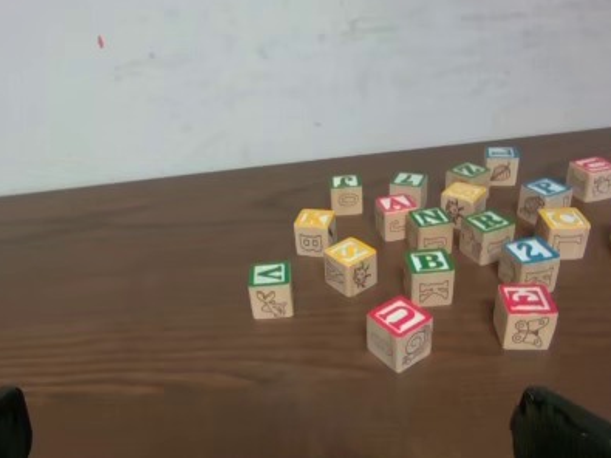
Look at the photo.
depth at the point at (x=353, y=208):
49.2 cm
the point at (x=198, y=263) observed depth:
44.6 cm
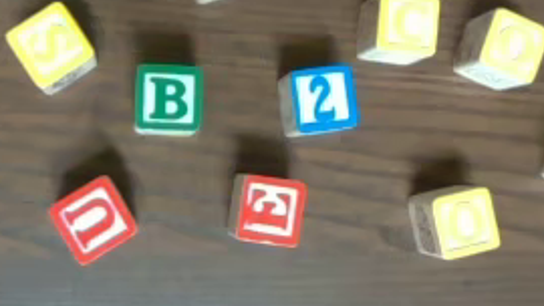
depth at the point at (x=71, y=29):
28.8 cm
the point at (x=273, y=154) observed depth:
33.7 cm
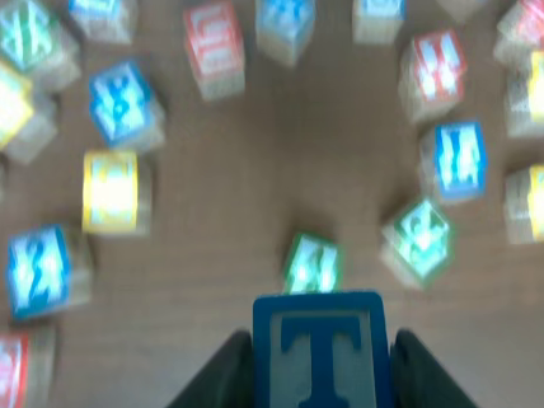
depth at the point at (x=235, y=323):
26.3 cm
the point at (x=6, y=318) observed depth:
26.4 cm
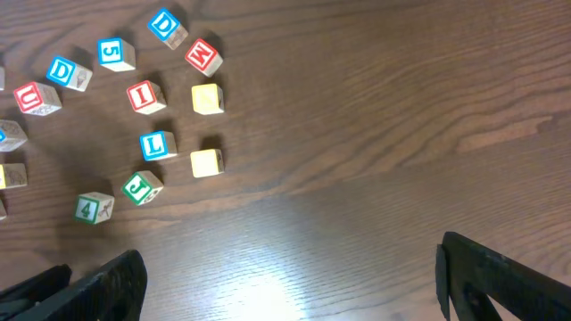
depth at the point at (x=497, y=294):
6.8 cm
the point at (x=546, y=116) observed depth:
36.1 cm
